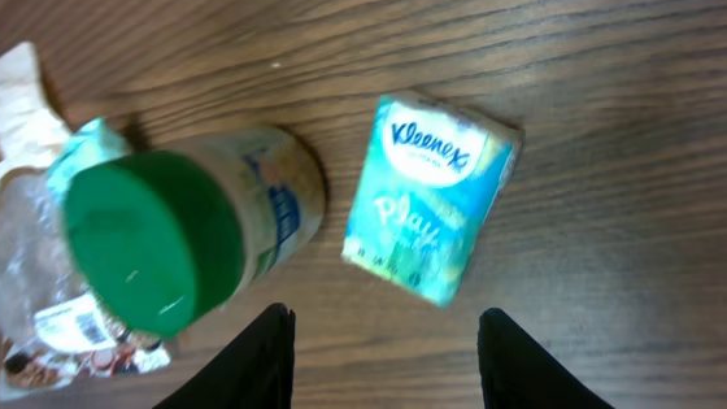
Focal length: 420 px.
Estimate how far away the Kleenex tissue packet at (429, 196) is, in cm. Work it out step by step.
Actual size: about 4.8 cm
Edges: (364, 167), (483, 220)
Size in the image = sqrt((483 - 364)^2 + (220 - 167)^2) = 130 px
Distance = focal length * actual size / size in the image = 420 * 4.8 / 130 = 15.5 cm
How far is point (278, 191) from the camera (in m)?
0.172
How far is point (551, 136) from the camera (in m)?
0.160
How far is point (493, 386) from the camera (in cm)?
8.5
